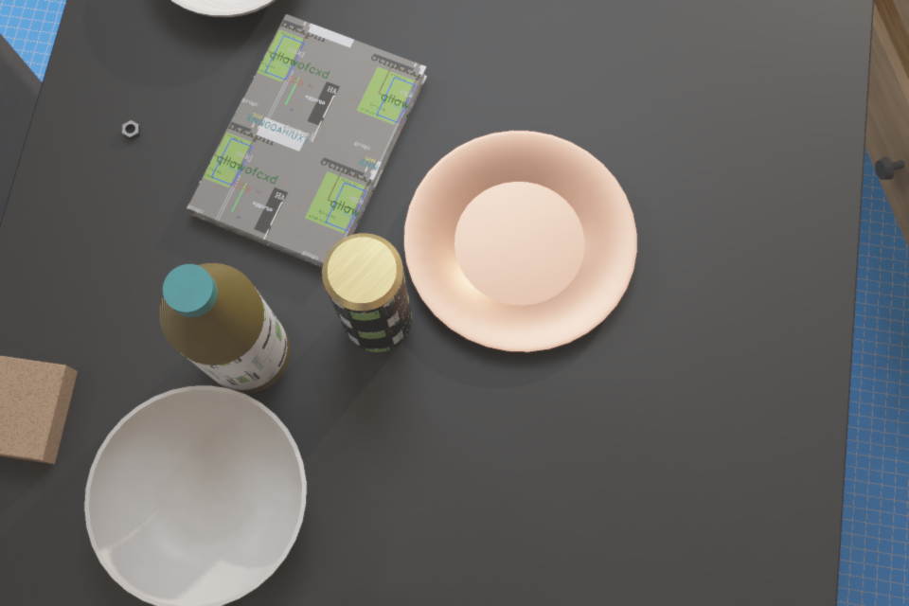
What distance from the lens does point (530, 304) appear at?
78.3cm

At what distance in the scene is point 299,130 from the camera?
80.8cm

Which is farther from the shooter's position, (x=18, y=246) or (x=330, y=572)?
(x=18, y=246)

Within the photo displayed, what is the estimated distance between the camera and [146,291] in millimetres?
791

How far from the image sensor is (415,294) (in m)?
0.790

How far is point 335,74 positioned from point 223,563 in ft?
1.287

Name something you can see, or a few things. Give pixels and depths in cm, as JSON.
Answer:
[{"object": "bottle", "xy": [223, 327], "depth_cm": 63.5}, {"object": "bowl", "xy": [195, 497], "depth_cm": 74.5}]

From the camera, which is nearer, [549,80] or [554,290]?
[554,290]

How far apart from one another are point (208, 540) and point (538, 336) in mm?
287

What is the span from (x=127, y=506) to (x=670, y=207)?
0.474 metres

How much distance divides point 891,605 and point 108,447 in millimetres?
1154

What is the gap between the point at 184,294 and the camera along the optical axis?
60.4 cm

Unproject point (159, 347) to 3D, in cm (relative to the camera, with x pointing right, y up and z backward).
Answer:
(-22.8, -3.5, -77.9)

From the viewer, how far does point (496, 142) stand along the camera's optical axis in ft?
2.649

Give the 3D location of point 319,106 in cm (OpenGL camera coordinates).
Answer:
(-10.9, 15.9, -81.3)

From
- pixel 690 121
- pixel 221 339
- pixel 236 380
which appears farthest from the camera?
pixel 690 121

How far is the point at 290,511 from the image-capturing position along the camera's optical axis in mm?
724

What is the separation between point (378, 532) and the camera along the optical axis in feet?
2.435
